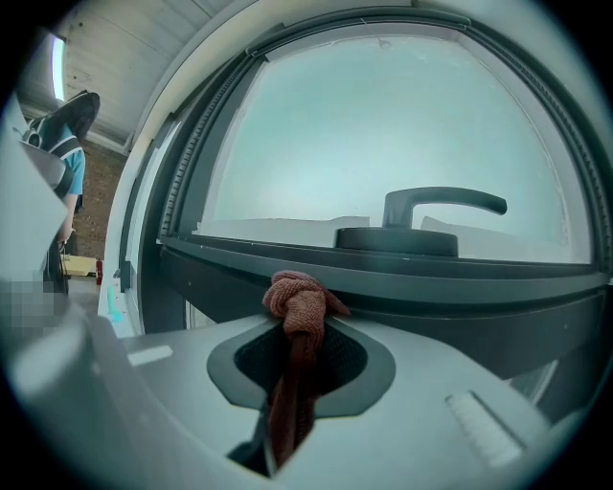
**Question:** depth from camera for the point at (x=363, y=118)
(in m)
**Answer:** It's roughly 0.179 meters from the lens.

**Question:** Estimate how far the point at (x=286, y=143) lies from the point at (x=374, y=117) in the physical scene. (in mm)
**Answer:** Around 152 millimeters.

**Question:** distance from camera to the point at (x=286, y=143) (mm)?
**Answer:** Roughly 229 millimeters.

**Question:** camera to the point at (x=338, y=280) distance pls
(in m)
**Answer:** Around 0.089 meters.

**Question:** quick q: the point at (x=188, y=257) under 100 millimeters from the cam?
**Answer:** No.

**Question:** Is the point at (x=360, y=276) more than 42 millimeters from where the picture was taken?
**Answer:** Yes.

